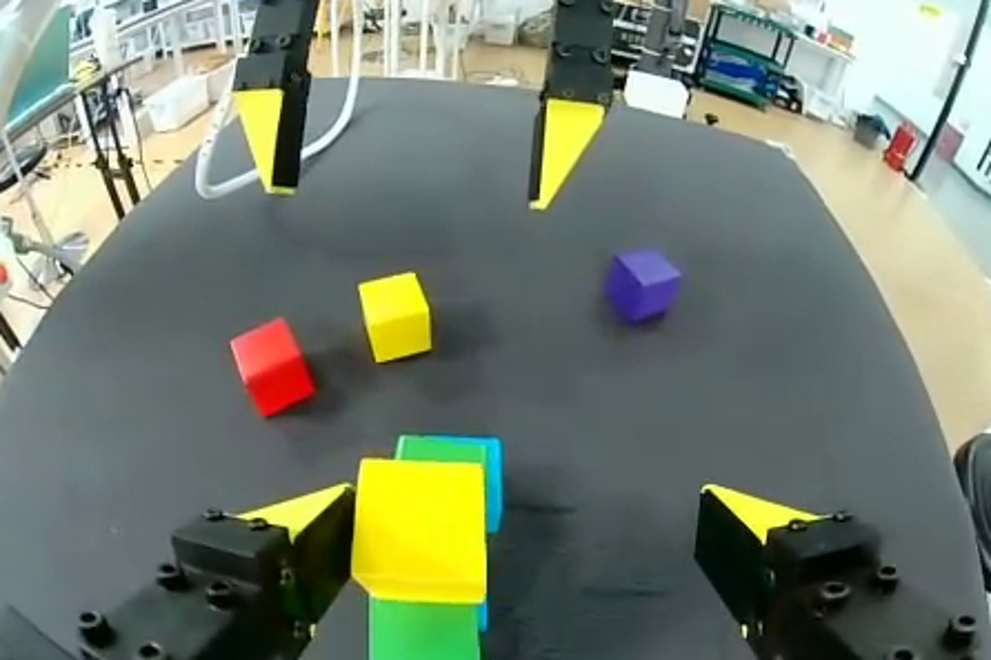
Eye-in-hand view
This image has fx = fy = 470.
Prompt: To set a cup at the far right of the pair in the image, next to which object should it go, the yellow cube near 394,305 or the purple cube near 643,287?
Response: The purple cube

Prompt: If something is placed just left of the purple cube near 643,287 in the picture, is it on the side of the purple cube near 643,287 that faces the red cube near 276,378?
Response: Yes

Prompt: Suppose we store range-from-camera for the yellow cube near 394,305 and the placed green cube near 421,643. Which gets the minimum of the two ranges, the yellow cube near 394,305 or the placed green cube near 421,643?
Response: The placed green cube

Prompt: With y measured upward from the image's bottom edge, which of the placed green cube near 421,643 or the red cube near 276,378 comes first when sorting by y ascending?
Response: The placed green cube

Prompt: Sharing only one half of the picture, left or right, which half would mostly leave out the red cube near 276,378?
Response: Right

Prompt: With only the camera's flash lighting them and equally reflective surfaces, which should I tell someone will look brighter, the purple cube near 643,287 or the placed green cube near 421,643?
Response: The placed green cube

